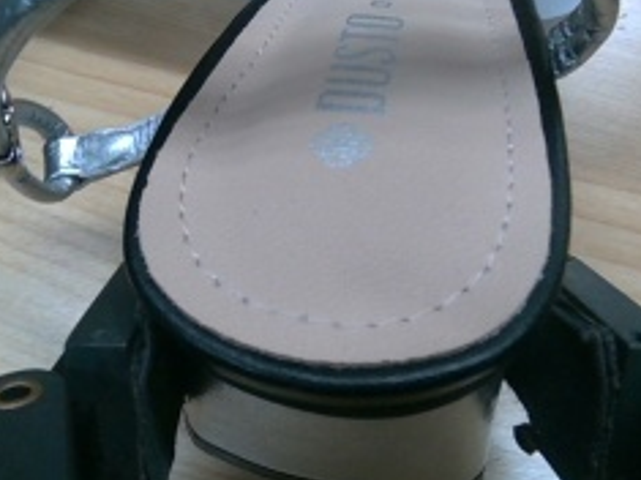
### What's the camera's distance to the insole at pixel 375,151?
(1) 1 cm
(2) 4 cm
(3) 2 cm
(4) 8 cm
4

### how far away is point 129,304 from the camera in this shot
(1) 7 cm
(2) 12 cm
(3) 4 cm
1

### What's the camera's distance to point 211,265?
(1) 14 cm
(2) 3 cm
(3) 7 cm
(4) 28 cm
3

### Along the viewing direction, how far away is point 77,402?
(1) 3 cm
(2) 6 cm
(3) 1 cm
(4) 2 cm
2

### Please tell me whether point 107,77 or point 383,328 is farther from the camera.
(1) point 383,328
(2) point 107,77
2

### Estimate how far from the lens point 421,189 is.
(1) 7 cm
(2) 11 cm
1

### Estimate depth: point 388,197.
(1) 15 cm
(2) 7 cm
2

